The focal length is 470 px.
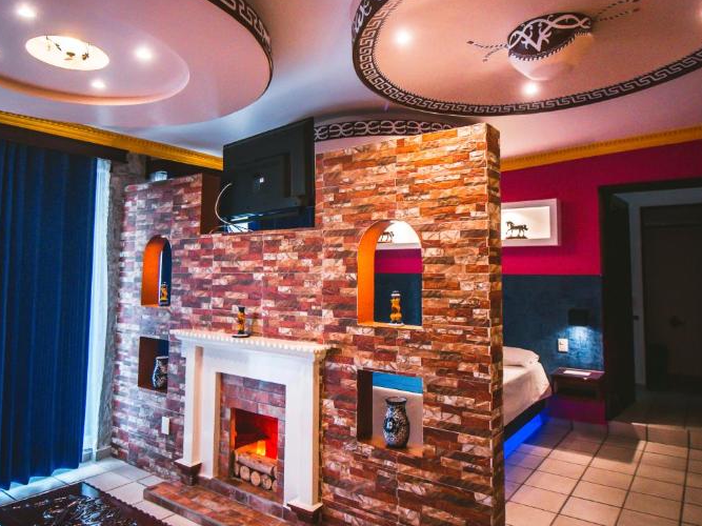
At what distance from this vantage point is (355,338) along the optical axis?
9.62ft

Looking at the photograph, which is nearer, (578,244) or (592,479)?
(592,479)

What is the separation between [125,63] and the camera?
8.05 feet

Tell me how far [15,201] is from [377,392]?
3.23 m

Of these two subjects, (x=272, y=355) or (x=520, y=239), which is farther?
(x=520, y=239)

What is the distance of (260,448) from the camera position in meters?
3.56

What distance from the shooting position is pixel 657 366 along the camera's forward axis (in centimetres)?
700

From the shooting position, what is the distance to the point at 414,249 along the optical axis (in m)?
6.23

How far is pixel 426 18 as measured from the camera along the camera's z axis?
198 cm

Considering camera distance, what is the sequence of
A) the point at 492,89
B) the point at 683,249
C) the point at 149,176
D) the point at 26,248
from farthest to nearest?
the point at 683,249, the point at 149,176, the point at 26,248, the point at 492,89

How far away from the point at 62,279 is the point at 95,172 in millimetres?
1000

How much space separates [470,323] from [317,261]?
3.59 ft

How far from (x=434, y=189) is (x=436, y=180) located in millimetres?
54

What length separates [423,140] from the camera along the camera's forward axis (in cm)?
269

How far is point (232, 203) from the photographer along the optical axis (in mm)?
3897

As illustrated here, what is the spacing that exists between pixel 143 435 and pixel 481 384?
3114 mm

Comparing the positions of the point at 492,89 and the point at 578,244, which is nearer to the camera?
the point at 492,89

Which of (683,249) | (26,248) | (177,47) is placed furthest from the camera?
(683,249)

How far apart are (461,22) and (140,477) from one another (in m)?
4.10

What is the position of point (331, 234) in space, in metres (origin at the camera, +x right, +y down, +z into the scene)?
(-0.13, -0.19, 3.06)

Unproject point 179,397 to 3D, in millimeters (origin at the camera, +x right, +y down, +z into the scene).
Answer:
(-1402, 1089, 3872)

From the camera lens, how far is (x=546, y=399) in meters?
5.32

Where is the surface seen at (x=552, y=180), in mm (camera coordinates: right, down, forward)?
(2234, -927, 5307)
